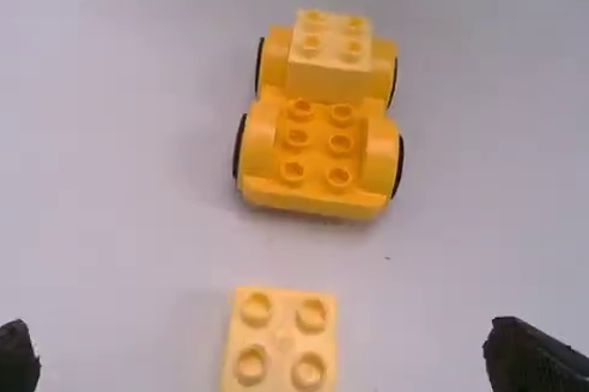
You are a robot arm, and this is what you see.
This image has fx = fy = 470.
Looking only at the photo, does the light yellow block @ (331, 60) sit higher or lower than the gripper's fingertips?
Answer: higher
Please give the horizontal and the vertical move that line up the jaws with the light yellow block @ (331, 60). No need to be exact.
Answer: 26 millimetres right, then 34 millimetres up
